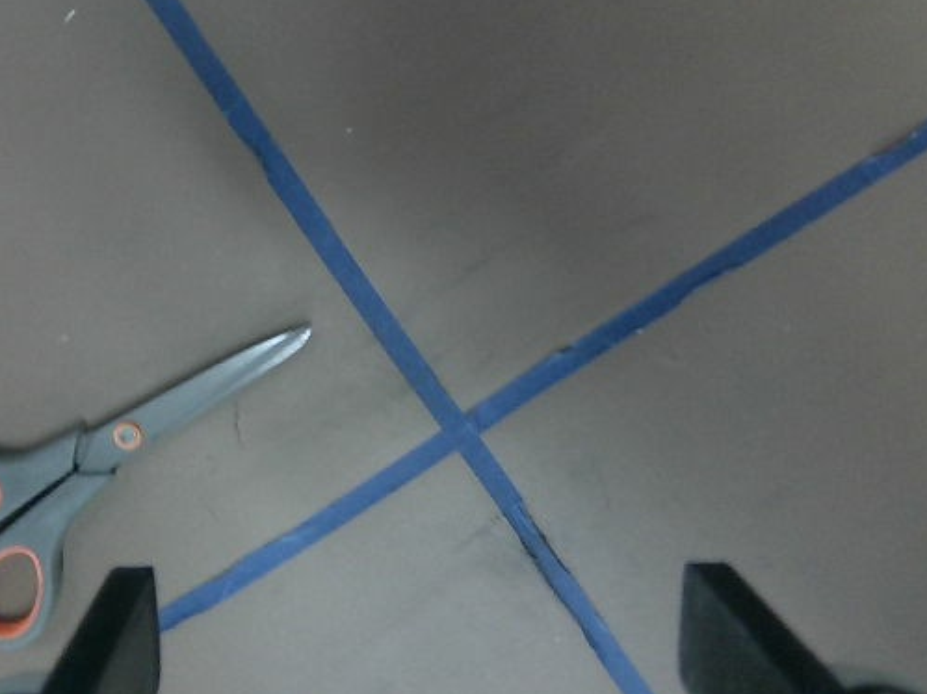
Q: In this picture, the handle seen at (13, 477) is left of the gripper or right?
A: left
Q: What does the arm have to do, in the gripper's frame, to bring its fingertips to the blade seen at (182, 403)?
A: 7.4 cm to the left; 1.5 cm up; 16.5 cm forward
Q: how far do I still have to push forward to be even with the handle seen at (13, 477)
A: about 16.7 cm
